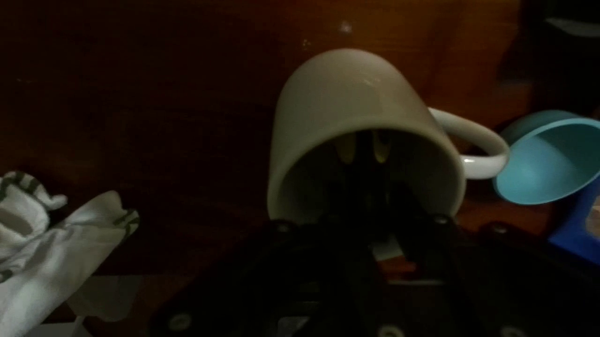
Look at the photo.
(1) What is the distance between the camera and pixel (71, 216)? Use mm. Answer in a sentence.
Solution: Pixel (71, 216) appears at a camera distance of 256 mm.
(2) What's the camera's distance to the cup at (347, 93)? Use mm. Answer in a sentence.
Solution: Along the camera's viewing axis, the cup at (347, 93) is 144 mm out.
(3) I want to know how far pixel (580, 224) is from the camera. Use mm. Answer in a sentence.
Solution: The scene depth at pixel (580, 224) is 290 mm.
